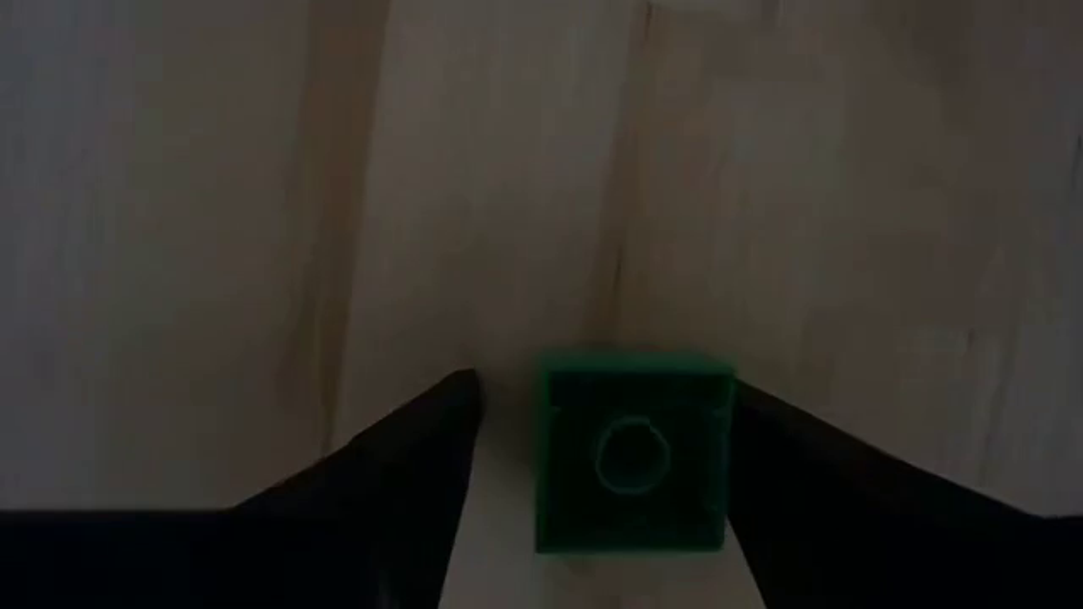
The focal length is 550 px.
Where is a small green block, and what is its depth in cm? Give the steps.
Position in the image: (635, 452)
Opposite edges: (537, 451), (726, 455)
Span in the image = √((726 − 537)² + (455 − 451)²) = 189 px
True span ≈ 3.1 cm
Distance from the camera = focal length × true span ÷ span in the image = 550 × 3.1 ÷ 189 = 9.0 cm
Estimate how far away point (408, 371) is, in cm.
10.7
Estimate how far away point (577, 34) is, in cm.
10.3
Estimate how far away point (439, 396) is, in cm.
9.4
